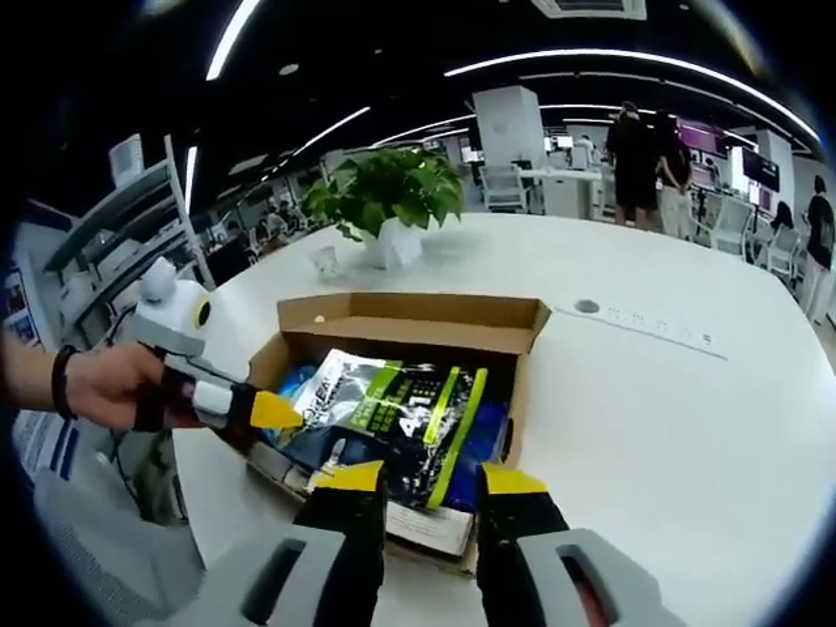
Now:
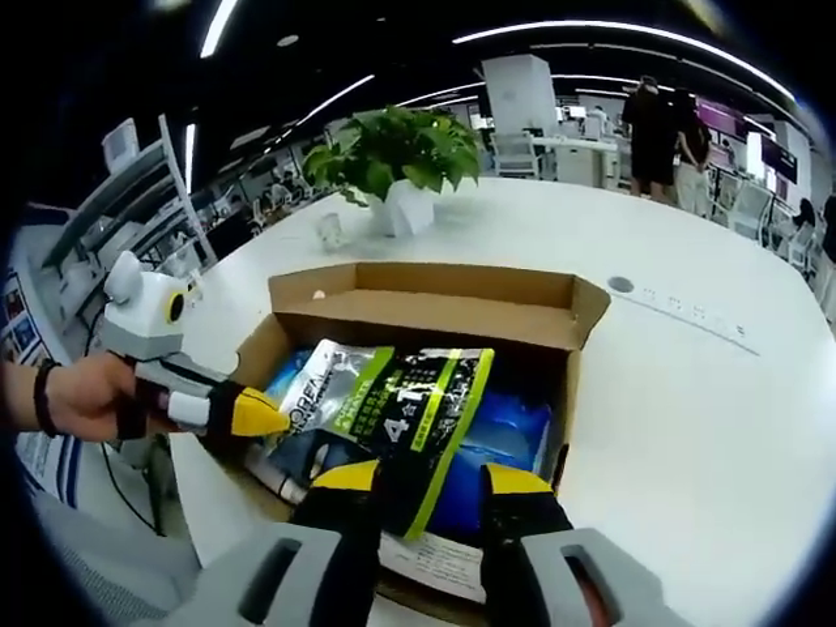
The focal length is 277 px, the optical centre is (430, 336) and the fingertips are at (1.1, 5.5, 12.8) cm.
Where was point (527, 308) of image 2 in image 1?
[497, 328]
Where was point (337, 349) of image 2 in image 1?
[347, 358]
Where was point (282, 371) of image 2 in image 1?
[287, 383]
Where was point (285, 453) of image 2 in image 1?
[299, 447]
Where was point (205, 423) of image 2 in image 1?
[226, 413]
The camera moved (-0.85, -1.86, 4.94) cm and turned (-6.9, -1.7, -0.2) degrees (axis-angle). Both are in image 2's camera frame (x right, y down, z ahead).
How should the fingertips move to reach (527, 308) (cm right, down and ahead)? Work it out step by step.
Same point in image 1: (497, 328)
Lens distortion: too large to triangulate
Estimated depth: about 27.3 cm
Right of the camera: about 10.0 cm
Down from the camera: about -2.8 cm
Offset = (right, down, depth) - fingertips = (10.0, -2.8, 27.3) - (1.1, 5.5, 12.8) = (8.9, -8.3, 14.5) cm
If I closed now, would that point be between the fingertips? no
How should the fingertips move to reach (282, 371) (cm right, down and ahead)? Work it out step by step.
Same point in image 1: (287, 383)
Lens distortion: too large to triangulate
Estimated depth: about 27.7 cm
Right of the camera: about -16.5 cm
Down from the camera: about 4.0 cm
Offset = (right, down, depth) - fingertips = (-16.5, 4.0, 27.7) - (1.1, 5.5, 12.8) = (-17.6, -1.5, 14.9) cm
If I closed now, would that point be between the fingertips? no
